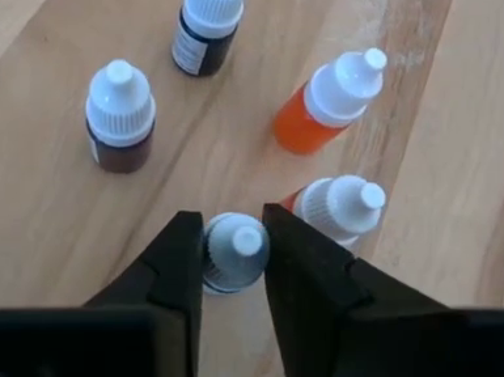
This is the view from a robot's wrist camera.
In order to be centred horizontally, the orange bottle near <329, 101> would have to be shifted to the left.
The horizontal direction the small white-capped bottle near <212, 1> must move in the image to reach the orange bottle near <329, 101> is right.
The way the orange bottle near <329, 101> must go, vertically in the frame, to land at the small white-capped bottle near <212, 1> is up.
